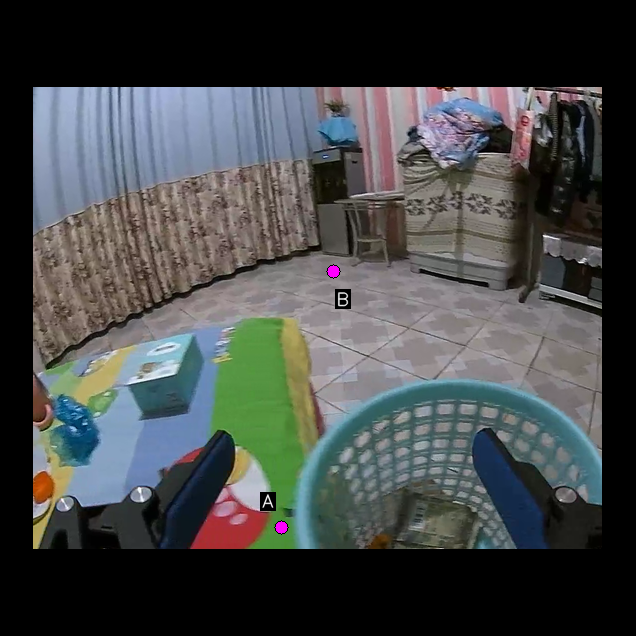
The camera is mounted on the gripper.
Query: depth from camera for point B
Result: About 2.377 m
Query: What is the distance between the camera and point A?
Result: About 0.183 m
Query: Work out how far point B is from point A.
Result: About 2.257 m
